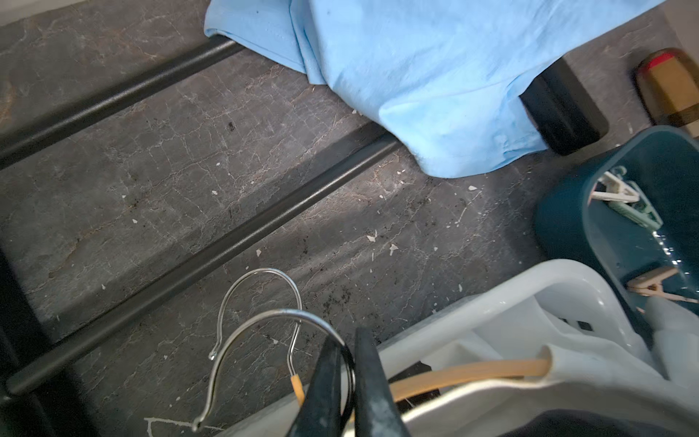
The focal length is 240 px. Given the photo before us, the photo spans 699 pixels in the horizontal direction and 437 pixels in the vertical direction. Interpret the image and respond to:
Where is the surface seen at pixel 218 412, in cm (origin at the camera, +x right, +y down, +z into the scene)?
(-11.4, 16.6, 21.3)

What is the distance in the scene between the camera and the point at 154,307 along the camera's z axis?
191 millimetres

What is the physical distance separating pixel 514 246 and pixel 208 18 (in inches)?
14.49

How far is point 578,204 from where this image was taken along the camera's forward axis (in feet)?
0.693

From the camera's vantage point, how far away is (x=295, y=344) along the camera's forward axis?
8.94 inches

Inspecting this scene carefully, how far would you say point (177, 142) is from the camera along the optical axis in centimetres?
23.8

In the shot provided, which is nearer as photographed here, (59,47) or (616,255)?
(59,47)

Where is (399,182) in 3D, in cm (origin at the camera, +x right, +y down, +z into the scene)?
(5.4, -2.7, 26.1)

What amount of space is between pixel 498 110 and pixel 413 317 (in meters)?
0.235

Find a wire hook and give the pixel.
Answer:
(265, 315)

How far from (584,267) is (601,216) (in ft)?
0.621

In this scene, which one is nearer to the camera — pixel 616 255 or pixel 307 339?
pixel 307 339

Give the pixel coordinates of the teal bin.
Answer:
(567,227)

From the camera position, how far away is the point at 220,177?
0.239 m

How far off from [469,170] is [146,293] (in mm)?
314

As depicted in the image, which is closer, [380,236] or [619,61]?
[380,236]

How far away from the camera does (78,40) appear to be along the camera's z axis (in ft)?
0.787

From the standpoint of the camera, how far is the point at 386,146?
230 millimetres

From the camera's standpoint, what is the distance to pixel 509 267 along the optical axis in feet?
0.863
